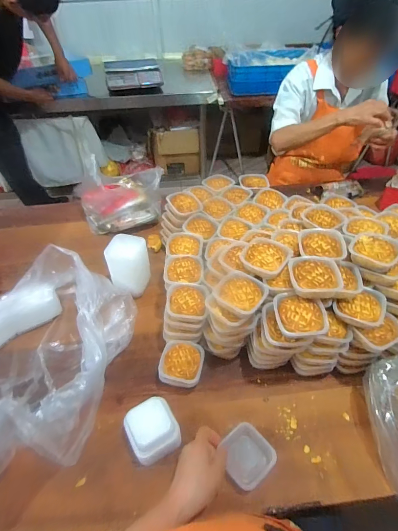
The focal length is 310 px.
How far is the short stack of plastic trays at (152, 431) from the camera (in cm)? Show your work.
Opposite edges: (138, 404), (165, 456)
True size: about 9.9 cm
Size in pixels = sqrt((165 - 138)^2 + (456 - 404)^2) = 59 px
Depth = focal length * true size / size in pixels = 310 * 9.9 / 59 = 52.0 cm
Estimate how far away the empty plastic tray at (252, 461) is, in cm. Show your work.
Opposite edges: (225, 436), (265, 478)
True size: about 9.6 cm
Size in pixels = sqrt((265 - 225)^2 + (478 - 436)^2) = 58 px
Depth = focal length * true size / size in pixels = 310 * 9.6 / 58 = 51.3 cm
